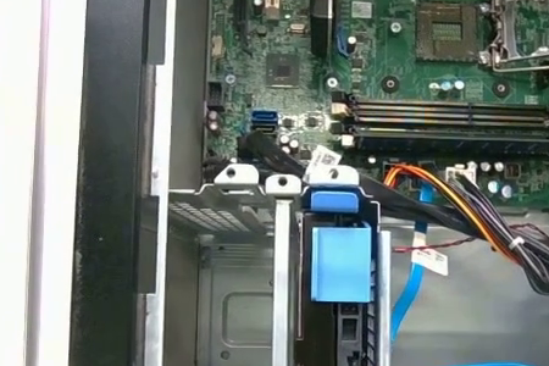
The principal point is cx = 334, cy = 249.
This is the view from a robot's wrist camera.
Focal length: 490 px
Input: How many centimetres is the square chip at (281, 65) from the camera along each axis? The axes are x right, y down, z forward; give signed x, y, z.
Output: [-3.5, -12.2, 31.7]
